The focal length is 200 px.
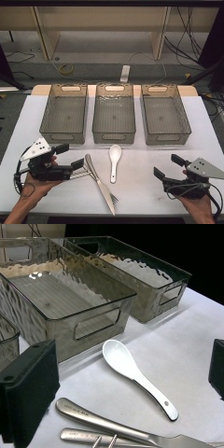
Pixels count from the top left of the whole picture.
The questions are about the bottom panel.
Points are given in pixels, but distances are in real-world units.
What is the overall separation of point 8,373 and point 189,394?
26.1 centimetres

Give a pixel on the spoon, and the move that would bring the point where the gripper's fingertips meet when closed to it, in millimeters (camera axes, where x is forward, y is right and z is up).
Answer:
(135,371), offset (165, 20, -42)

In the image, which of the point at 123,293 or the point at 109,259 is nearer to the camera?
the point at 123,293

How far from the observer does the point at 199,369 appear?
321 millimetres

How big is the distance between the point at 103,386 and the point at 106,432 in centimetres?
6.0

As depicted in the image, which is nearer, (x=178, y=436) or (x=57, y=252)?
(x=178, y=436)

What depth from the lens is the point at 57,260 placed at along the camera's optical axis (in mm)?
433

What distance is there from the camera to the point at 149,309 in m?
0.37

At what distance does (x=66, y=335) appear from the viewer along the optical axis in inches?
9.76

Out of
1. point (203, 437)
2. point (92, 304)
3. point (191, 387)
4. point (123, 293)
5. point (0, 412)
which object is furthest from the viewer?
point (92, 304)

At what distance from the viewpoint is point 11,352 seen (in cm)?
19.7

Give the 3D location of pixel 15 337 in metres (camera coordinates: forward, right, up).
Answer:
(0.190, -0.089, -0.001)

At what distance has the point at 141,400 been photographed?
9.98 inches

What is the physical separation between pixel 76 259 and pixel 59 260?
63mm

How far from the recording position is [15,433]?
0.07 meters

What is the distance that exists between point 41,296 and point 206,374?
12.73 inches

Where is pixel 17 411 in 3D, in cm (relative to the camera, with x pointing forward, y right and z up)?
(6.5, -3.0, -2.4)

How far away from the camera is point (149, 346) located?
0.34 metres
